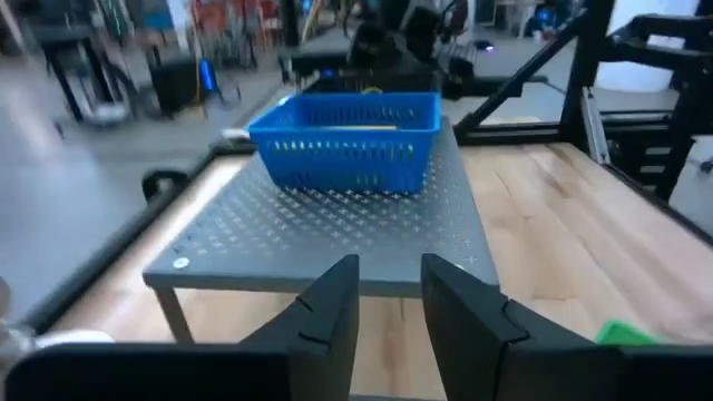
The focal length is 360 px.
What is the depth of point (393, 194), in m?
0.29
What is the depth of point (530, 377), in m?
0.05
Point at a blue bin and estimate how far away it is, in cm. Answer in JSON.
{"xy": [342, 140], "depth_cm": 27.1}
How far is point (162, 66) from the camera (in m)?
4.30
